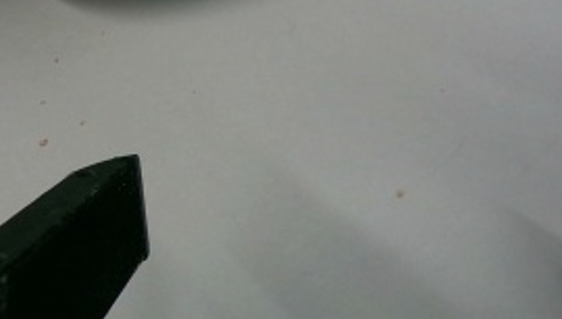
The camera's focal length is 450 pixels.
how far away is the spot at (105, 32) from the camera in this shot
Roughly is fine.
19 cm
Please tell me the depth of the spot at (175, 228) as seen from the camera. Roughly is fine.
13 cm
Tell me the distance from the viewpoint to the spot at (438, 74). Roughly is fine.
14 cm
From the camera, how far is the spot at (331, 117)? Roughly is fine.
14 cm
